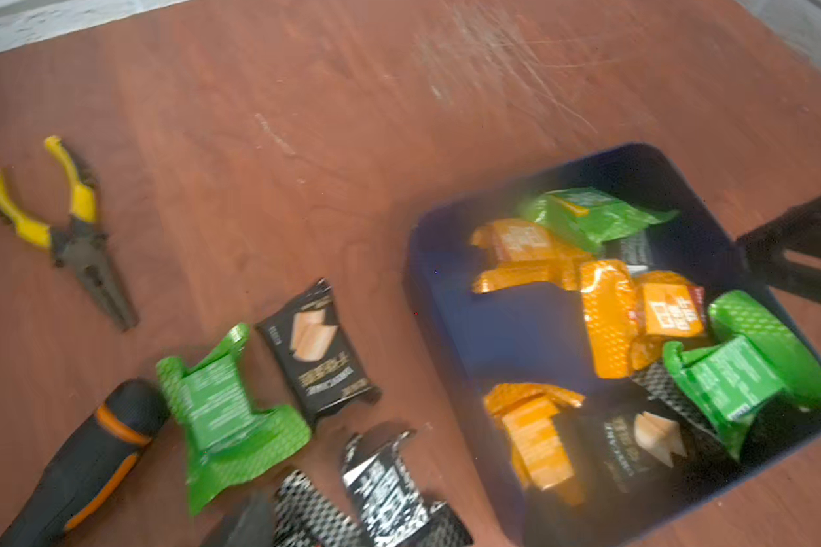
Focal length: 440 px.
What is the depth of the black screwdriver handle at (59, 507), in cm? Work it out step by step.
Real size ≈ 2.7 cm
Endpoints: (35, 488), (80, 523)
Size in the image = √((80 − 35)² + (523 − 488)²) = 57 px
Depth = focal length × real size / size in the image = 440 × 2.7 / 57 = 20.8 cm
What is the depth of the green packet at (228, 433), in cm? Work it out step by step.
Real size ≈ 7.0 cm
Endpoints: (190, 369), (254, 477)
Size in the image = √((254 − 190)² + (477 − 369)²) = 126 px
Depth = focal length × real size / size in the image = 440 × 7.0 / 126 = 24.4 cm
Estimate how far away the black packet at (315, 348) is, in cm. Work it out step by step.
Real size ≈ 7.5 cm
Endpoints: (290, 301), (345, 404)
Size in the image = √((345 − 290)² + (404 − 301)²) = 117 px
Depth = focal length × real size / size in the image = 440 × 7.5 / 117 = 28.2 cm
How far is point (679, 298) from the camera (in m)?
0.277
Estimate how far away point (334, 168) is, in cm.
35.0
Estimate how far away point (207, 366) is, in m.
0.259
